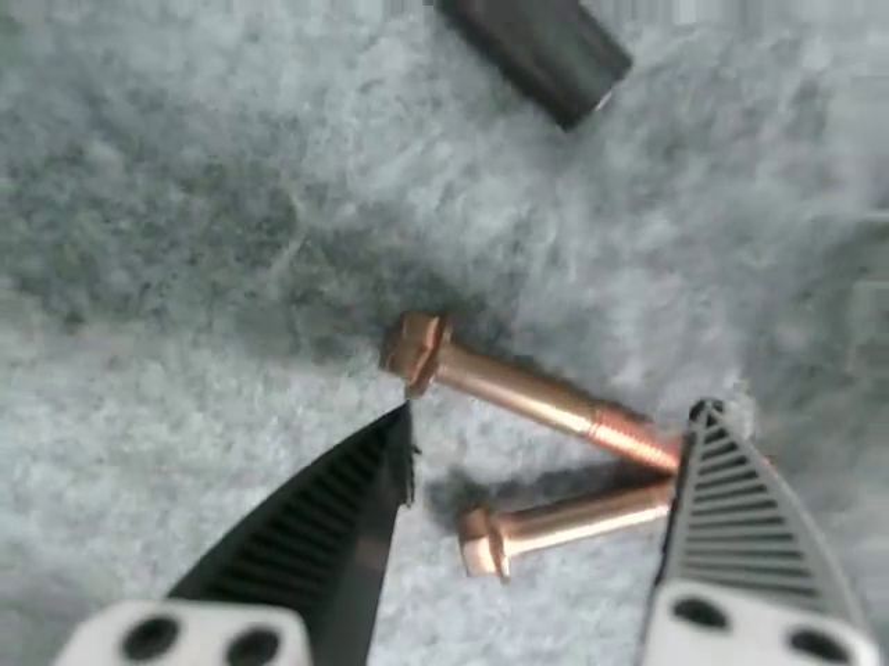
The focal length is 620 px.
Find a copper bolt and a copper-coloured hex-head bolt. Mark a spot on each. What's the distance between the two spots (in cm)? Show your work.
Copper bolt: at (495, 537), depth ~ 14.3 cm
Copper-coloured hex-head bolt: at (421, 353), depth ~ 13.1 cm
Difference in the image plane ~ 4.6 cm
Depth difference = 14.3 - 13.1 = 1.2 cm
Distance = sqrt(difference in the image plane**2 + depth difference**2) = sqrt(4.6**2 + 1.2**2) = 4.8 cm
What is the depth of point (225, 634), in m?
0.071
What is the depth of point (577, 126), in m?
0.130
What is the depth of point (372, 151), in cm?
12.9
